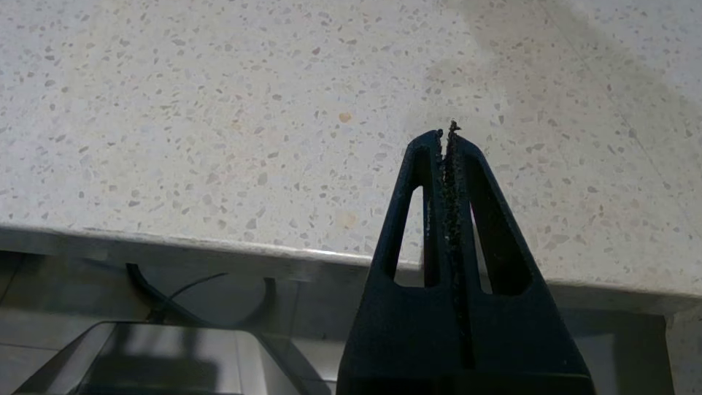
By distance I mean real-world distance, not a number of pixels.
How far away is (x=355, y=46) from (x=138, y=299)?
95.7cm

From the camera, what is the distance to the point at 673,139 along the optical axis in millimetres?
188

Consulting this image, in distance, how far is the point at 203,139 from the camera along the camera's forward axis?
0.199 metres

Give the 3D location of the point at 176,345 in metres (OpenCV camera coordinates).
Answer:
(-0.265, 0.227, 0.764)

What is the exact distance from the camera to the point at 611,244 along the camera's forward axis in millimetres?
171

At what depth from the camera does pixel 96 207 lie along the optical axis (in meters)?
0.188

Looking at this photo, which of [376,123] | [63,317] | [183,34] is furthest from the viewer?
[63,317]

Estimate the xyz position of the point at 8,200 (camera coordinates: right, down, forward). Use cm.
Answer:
(-12.9, 0.1, 19.1)

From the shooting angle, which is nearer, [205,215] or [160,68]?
[205,215]

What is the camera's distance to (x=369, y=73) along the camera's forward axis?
0.209m

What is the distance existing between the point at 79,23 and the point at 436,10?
0.553 ft

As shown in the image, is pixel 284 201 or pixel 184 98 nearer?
pixel 284 201

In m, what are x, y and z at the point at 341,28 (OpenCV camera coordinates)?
(-0.004, -0.080, 0.221)

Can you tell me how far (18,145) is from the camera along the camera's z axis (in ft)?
0.661

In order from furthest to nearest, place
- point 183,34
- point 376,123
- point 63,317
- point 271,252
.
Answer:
point 63,317 → point 183,34 → point 376,123 → point 271,252

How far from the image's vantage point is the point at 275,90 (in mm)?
208

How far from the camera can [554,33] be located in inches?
8.48

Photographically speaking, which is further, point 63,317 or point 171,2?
point 63,317

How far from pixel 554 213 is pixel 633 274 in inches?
1.41

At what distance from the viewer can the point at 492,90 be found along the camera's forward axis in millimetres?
203

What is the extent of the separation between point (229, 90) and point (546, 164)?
0.454 feet

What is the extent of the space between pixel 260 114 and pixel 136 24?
0.081 meters

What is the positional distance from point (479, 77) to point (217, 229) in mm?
128
